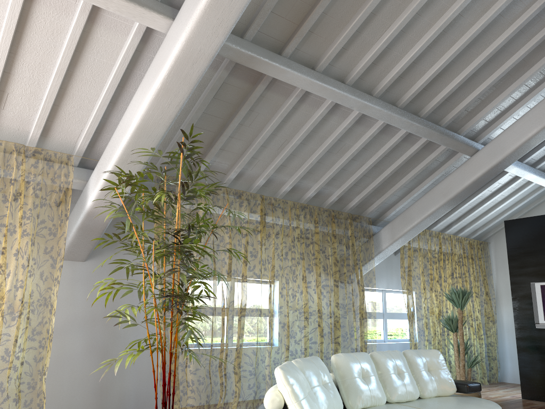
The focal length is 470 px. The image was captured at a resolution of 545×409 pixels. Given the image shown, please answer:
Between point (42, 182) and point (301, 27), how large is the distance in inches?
319

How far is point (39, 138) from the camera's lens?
14.4 feet

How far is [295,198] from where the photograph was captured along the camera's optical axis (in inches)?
253

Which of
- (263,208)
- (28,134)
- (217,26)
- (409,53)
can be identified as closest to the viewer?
(217,26)

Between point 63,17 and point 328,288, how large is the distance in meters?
8.81

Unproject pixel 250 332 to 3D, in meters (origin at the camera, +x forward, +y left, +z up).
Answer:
(10.06, 0.47, -2.73)

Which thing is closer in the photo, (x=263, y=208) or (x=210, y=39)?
(x=210, y=39)

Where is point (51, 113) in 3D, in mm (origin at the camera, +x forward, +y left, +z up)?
(4277, 1999, 827)

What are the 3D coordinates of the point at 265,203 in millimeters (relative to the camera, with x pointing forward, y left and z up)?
(11022, 155, 19)

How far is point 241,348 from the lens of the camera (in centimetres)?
1174

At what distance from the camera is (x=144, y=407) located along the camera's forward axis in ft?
17.8

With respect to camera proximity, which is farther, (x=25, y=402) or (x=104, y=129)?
(x=25, y=402)

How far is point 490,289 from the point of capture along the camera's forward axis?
1565 cm

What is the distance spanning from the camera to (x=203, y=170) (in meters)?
5.36

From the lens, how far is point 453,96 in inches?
220

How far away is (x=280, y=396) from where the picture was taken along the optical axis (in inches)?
111

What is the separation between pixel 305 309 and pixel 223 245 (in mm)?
4819

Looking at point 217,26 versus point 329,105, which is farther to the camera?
point 329,105

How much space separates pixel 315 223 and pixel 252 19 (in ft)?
40.1

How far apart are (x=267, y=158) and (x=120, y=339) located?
2.69m

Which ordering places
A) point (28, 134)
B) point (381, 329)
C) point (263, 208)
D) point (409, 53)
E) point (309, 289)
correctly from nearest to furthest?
point (28, 134) < point (409, 53) < point (381, 329) < point (309, 289) < point (263, 208)

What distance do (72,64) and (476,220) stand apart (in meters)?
7.17

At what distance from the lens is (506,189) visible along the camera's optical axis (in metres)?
7.75
